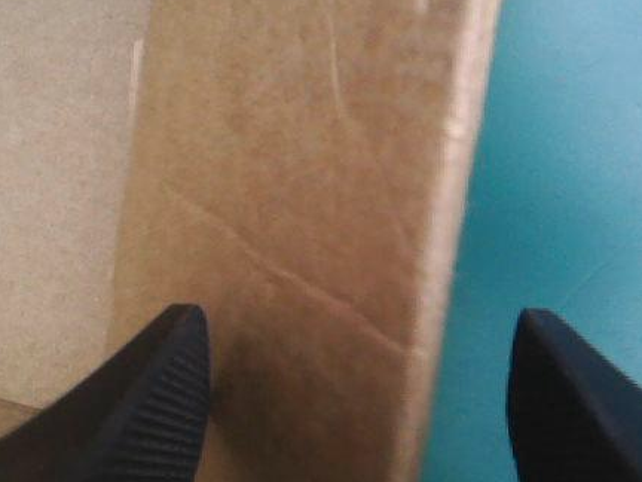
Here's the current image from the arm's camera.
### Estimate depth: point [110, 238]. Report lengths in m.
0.209 metres

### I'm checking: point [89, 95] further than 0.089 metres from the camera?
yes

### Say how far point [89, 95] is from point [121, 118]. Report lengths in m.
0.011 metres

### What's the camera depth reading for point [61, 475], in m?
0.075 metres

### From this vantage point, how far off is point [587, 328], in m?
0.188 metres

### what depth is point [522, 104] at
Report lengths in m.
0.180 metres

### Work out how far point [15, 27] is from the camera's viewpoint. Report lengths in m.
0.203 metres

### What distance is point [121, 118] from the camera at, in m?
0.201 metres

